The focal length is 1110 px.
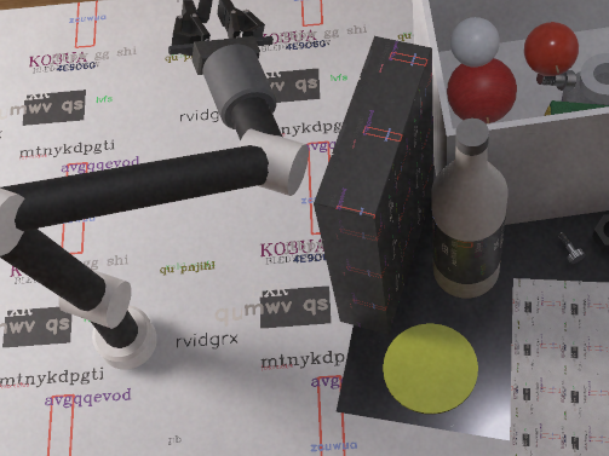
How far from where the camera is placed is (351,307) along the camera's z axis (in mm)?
1213

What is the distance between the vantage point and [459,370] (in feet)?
4.002

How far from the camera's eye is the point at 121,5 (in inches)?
59.26

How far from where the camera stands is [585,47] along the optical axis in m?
1.389

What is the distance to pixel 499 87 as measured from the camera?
50.83 inches

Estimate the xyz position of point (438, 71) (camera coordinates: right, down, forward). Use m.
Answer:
(0.138, -0.160, 1.139)

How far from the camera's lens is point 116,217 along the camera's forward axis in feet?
4.462

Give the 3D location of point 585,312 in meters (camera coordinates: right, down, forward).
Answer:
(0.314, 0.095, 1.237)

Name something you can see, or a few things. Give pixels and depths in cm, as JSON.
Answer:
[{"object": "bolt", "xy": [558, 80], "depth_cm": 130.3}, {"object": "ball", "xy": [475, 41], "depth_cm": 125.6}]

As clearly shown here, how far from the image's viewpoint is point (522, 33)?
1.393 metres

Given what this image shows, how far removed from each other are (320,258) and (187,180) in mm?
340

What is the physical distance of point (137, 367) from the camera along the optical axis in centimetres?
126.9
